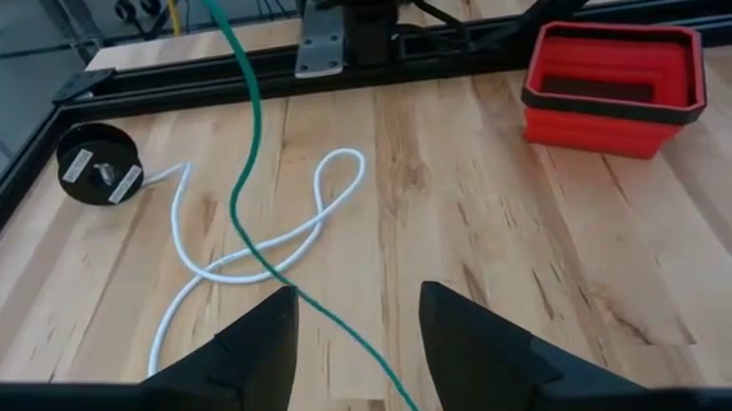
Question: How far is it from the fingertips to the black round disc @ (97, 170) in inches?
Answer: 13 inches

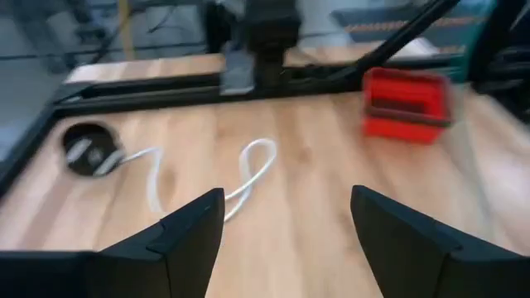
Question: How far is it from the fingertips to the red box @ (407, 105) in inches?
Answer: 15 inches

